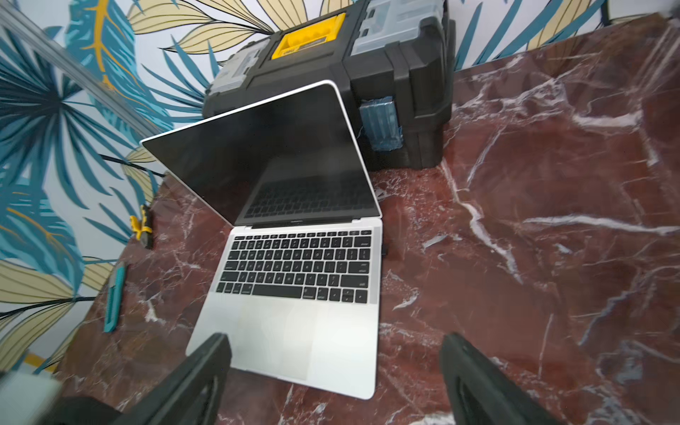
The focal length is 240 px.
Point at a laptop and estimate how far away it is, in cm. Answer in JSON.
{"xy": [270, 161], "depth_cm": 31.5}
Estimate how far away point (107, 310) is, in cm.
49.9
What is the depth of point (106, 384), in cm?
41.7
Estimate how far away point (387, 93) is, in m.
0.289
